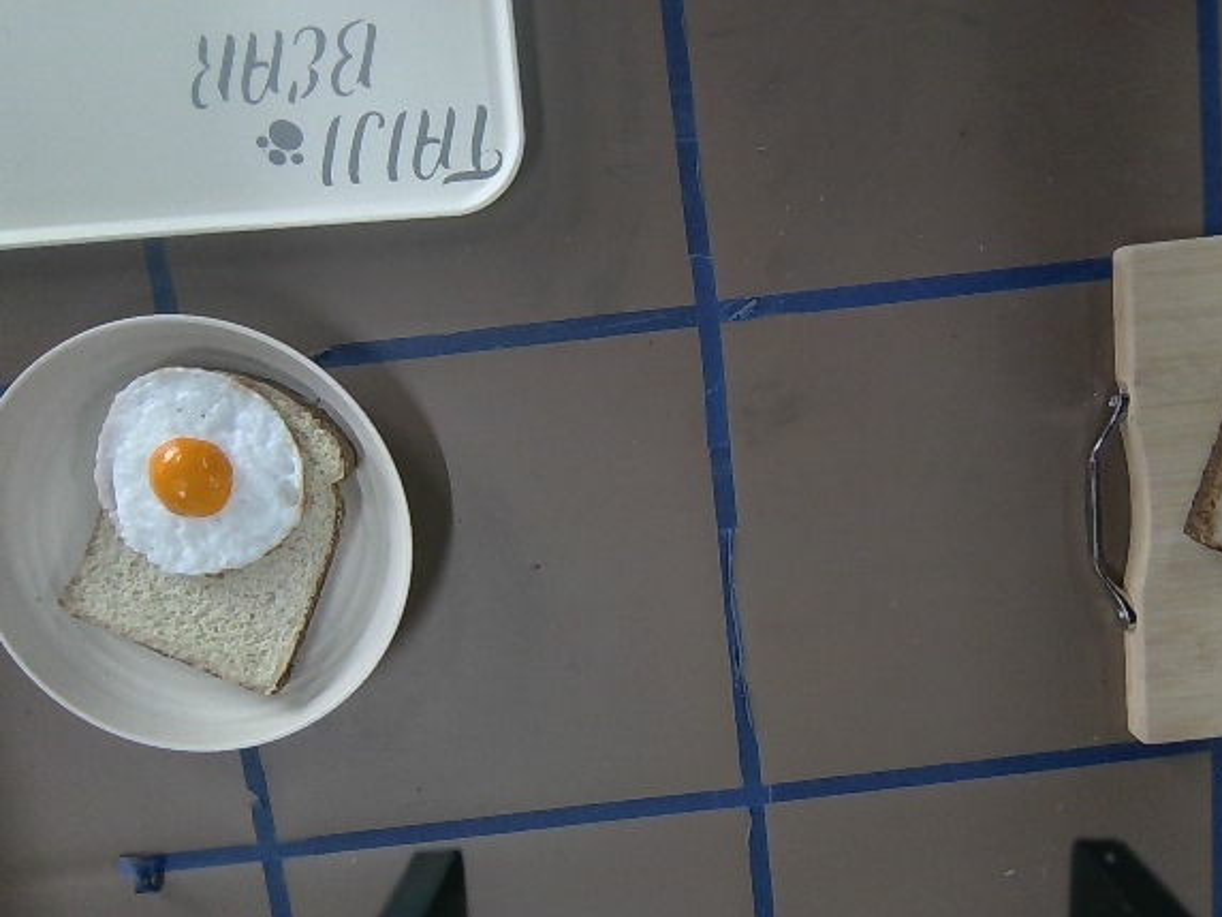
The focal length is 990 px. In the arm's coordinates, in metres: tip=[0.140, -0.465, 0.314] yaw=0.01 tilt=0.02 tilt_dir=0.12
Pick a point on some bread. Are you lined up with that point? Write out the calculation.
Bread: pixel (236, 625)
Spot straight below the gripper: (699, 558)
Error right in the image ≈ -0.214 m
Error up in the image ≈ -0.022 m
Image right, in the arm's axes = (cos(yaw), sin(yaw)) = (cos(0.01), sin(0.01)) = (1.000, 0.010)
Image up, in the arm's axes = (-sin(yaw), cos(yaw)) = (-0.010, 1.000)
Move = error right × image right + error up × image up = -0.214 × (1.000, 0.010) + (-0.022) × (-0.010, 1.000) = (-0.214, -0.024) m
Target = tip + move = (0.140, -0.465) + (-0.214, -0.024) = (-0.074, -0.489) m
Length of the move = √((-0.214)² + (-0.024)²) = 0.215 m
Lined up (within 0.02 m)? 0.215 ≥ 0.02, so no
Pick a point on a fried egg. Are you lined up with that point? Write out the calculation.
Fried egg: pixel (197, 456)
Spot straight below the gripper: (699, 558)
Error right in the image ≈ -0.218 m
Error up in the image ≈ 0.057 m
Image right, in the arm's axes = (cos(yaw), sin(yaw)) = (cos(0.01), sin(0.01)) = (1.000, 0.010)
Image up, in the arm's axes = (-sin(yaw), cos(yaw)) = (-0.010, 1.000)
Move = error right × image right + error up × image up = -0.218 × (1.000, 0.010) + 0.057 × (-0.010, 1.000) = (-0.219, 0.055) m
Target = tip + move = (0.140, -0.465) + (-0.219, 0.055) = (-0.079, -0.410) m
Length of the move = √((-0.219)² + 0.055²) = 0.226 m
Lined up (within 0.02 m)? 0.226 ≥ 0.02, so no
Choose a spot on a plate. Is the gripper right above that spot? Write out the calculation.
Plate: pixel (139, 695)
Spot straight below the gripper: (699, 558)
Error right in the image ≈ -0.266 m
Error up in the image ≈ -0.055 m
Image right, in the arm's axes = (cos(yaw), sin(yaw)) = (cos(0.01), sin(0.01)) = (1.000, 0.010)
Image up, in the arm's axes = (-sin(yaw), cos(yaw)) = (-0.010, 1.000)
Move = error right × image right + error up × image up = -0.266 × (1.000, 0.010) + (-0.055) × (-0.010, 1.000) = (-0.265, -0.058) m
Target = tip + move = (0.140, -0.465) + (-0.265, -0.058) = (-0.125, -0.523) m
Length of the move = √((-0.265)² + (-0.058)²) = 0.271 m
Lined up (within 0.02 m)? 0.271 ≥ 0.02, so no
